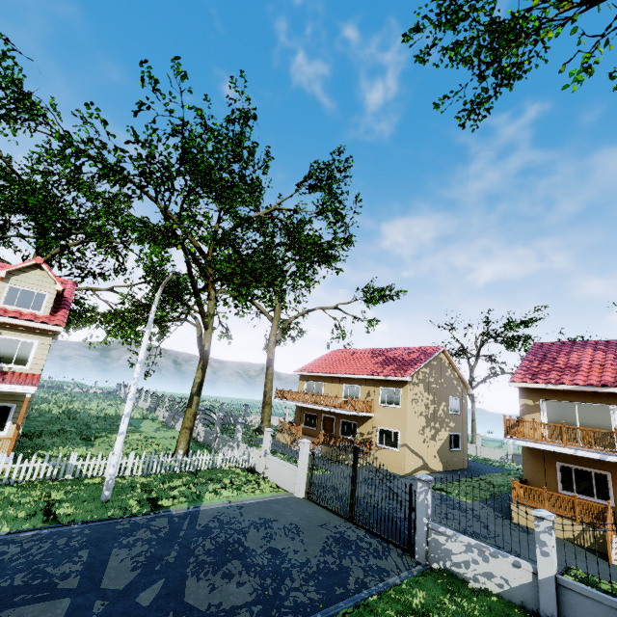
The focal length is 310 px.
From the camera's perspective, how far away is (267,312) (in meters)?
36.2

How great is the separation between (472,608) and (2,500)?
14.4m

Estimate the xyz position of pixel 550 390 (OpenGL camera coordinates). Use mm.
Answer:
(13066, -4442, -16625)

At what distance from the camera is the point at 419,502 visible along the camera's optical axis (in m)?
10.4

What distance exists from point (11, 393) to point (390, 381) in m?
22.7

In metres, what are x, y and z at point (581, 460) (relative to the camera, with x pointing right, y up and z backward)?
(13.34, -7.41, -15.06)

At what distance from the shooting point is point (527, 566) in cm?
808

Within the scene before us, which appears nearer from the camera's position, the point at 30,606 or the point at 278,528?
the point at 30,606

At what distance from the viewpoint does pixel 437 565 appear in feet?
31.8

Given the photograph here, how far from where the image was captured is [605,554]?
12305mm

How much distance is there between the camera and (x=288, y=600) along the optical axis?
7383 mm

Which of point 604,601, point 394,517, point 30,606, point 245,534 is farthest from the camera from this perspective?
point 394,517

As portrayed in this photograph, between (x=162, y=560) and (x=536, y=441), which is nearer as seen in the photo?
(x=162, y=560)

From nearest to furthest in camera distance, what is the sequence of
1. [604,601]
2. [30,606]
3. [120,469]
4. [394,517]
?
[30,606] < [604,601] < [394,517] < [120,469]

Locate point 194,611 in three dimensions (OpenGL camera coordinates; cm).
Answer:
(-246, -654, -666)

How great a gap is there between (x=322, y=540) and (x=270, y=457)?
22.9 ft

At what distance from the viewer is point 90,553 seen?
8.25 m

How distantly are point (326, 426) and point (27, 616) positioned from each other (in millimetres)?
23873

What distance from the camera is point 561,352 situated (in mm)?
19062

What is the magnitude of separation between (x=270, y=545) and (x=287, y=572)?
149 cm

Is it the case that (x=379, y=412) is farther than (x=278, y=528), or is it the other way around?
(x=379, y=412)

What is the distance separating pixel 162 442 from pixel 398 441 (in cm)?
1705

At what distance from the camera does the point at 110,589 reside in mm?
7008
